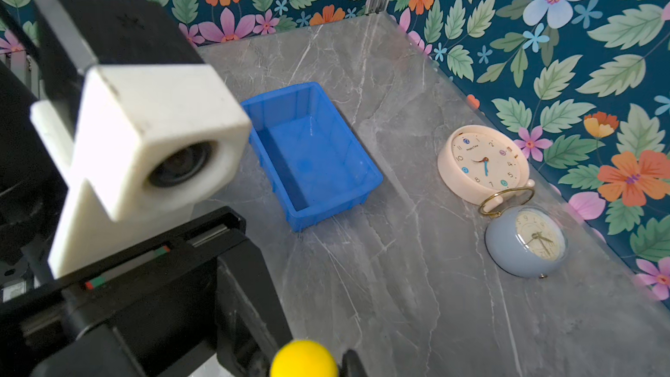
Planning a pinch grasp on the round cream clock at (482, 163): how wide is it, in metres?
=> 0.130 metres
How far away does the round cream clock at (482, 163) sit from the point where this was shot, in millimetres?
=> 439 millimetres
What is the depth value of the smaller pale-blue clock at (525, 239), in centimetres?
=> 36.2 centimetres
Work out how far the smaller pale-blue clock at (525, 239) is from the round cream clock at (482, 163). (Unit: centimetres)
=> 12.4 centimetres
